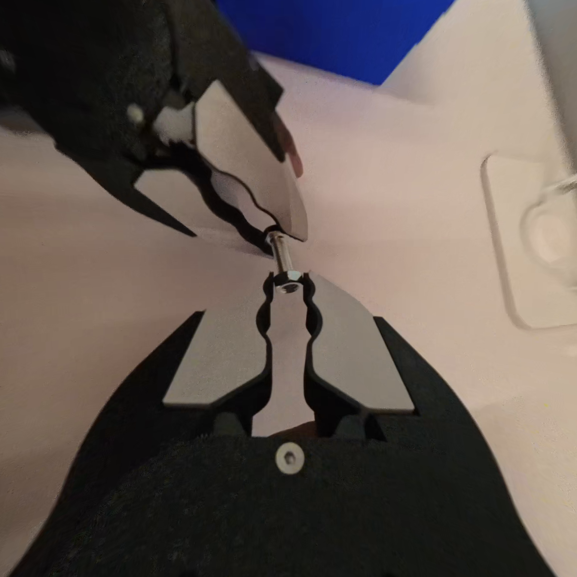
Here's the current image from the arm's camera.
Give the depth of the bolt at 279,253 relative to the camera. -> around 148 millimeters
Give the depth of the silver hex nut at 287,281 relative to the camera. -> around 136 millimeters
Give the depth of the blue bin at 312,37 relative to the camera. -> around 221 millimeters
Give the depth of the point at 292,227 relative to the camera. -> around 146 millimeters
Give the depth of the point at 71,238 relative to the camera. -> around 173 millimeters
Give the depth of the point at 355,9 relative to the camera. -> around 198 millimeters
